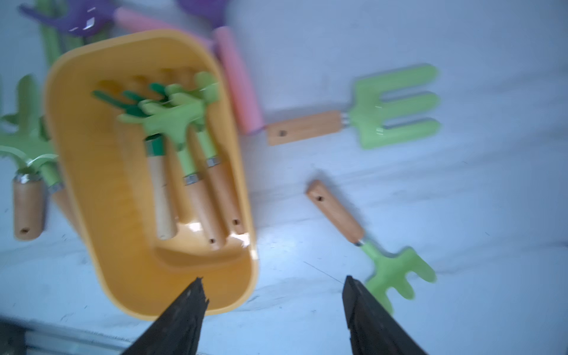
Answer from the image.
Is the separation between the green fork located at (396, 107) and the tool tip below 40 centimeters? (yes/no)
yes
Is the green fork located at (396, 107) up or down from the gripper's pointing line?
up
